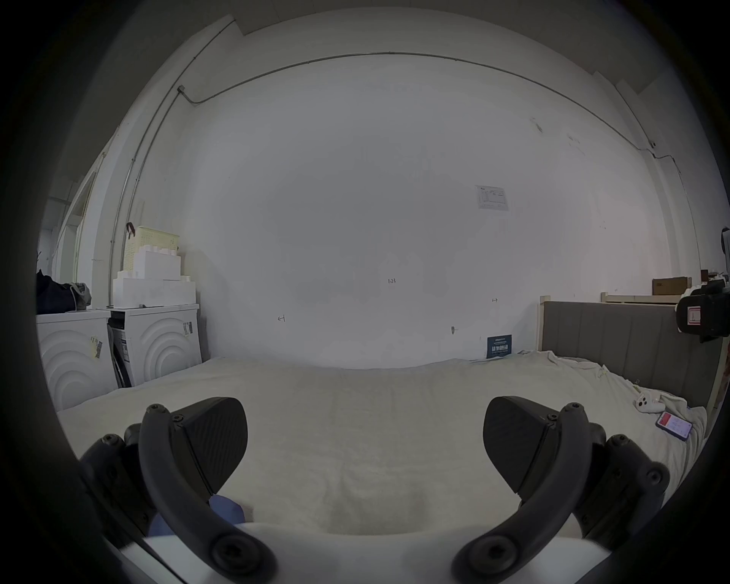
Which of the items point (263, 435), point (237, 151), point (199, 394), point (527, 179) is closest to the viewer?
point (263, 435)

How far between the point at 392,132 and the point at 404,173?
0.35 m

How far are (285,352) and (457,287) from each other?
1.07 m

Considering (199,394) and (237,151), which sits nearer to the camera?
(199,394)

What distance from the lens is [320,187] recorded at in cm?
120.1

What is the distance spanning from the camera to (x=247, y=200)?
1239 millimetres

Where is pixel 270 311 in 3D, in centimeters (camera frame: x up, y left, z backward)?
(-11.2, 57.6, -122.0)

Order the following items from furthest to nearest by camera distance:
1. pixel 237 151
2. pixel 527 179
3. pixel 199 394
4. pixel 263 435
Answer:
pixel 237 151
pixel 527 179
pixel 199 394
pixel 263 435

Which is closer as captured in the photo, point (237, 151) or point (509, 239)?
point (509, 239)

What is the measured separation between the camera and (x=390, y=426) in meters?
0.55

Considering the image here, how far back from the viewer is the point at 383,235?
1176 millimetres

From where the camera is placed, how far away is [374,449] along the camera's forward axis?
0.44 m

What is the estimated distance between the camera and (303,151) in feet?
3.97

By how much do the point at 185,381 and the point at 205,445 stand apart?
105.8 cm

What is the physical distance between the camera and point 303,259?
1206 mm

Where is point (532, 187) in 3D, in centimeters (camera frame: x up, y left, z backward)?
(74.7, -118.8, -110.7)

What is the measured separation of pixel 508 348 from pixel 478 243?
0.67 metres

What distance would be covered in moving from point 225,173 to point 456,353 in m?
2.04

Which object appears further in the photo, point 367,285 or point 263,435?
point 367,285

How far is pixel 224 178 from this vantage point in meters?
1.26

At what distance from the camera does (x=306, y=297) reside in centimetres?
120.4

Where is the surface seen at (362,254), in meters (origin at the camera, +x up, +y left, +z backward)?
(0.210, 0.017, -1.183)

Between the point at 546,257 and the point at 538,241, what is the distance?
0.415 ft
